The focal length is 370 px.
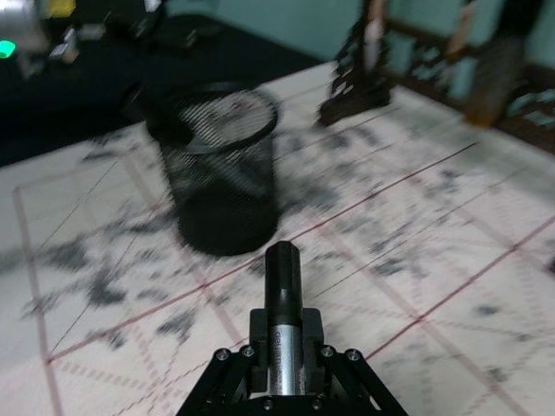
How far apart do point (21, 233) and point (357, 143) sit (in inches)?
11.46

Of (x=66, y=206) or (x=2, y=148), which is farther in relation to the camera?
(x=2, y=148)

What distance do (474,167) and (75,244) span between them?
32.3 cm

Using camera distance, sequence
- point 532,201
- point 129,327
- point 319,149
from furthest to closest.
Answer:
point 319,149, point 532,201, point 129,327

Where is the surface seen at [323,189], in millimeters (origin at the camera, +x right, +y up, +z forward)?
(37, 15, 303)

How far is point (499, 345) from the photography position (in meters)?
0.215

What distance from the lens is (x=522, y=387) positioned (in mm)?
203

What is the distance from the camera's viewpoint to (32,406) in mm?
207

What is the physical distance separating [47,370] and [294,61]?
1.393 feet

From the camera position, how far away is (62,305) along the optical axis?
24.6 cm

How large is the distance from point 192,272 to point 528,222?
240 mm

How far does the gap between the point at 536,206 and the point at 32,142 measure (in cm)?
46.5

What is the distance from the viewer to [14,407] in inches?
8.17

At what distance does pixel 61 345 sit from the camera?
22.9cm

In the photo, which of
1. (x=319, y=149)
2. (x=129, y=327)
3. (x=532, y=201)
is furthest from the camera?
(x=319, y=149)

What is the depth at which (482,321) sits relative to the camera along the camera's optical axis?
0.223 metres

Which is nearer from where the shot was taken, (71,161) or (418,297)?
(418,297)

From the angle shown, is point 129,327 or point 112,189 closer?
point 129,327

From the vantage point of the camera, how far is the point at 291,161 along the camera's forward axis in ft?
1.090

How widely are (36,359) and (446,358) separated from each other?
0.244 meters

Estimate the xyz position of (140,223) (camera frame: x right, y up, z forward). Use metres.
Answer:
(-0.107, -0.012, 0.289)

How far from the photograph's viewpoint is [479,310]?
0.228 metres

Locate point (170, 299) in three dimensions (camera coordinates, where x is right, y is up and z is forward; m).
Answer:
(-0.071, -0.061, 0.246)
